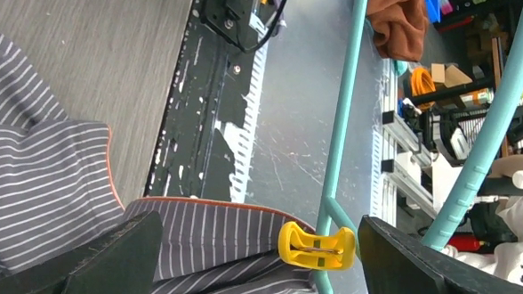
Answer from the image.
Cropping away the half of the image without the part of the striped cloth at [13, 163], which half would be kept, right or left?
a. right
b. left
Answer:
b.
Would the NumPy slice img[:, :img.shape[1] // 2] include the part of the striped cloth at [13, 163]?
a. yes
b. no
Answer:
a.
